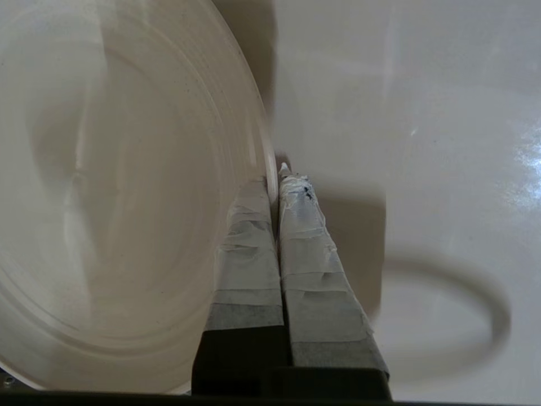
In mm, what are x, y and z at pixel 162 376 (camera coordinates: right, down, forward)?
(-55, 87, 178)

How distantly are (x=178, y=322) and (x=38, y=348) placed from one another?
0.08m

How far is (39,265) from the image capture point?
0.20 meters

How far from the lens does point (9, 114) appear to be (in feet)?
0.61

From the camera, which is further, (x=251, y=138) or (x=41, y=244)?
(x=41, y=244)

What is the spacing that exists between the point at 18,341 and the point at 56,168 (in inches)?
3.91

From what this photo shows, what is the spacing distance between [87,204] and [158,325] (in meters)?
0.08

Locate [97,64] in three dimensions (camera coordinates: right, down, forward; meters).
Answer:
(-0.085, -0.068, 0.172)

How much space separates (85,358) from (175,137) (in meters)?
0.13

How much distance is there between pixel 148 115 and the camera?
175 mm

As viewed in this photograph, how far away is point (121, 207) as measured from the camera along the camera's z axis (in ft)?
0.63

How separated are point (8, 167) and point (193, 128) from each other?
0.12m

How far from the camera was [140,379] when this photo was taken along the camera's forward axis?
7.12 inches

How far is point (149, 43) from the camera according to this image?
15.9 cm

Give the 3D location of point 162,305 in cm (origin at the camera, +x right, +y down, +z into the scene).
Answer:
(-5.9, 5.5, 19.3)

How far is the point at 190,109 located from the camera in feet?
0.54

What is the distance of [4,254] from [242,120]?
164 millimetres

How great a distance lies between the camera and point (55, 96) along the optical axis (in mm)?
181

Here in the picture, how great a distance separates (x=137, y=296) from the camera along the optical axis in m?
0.20
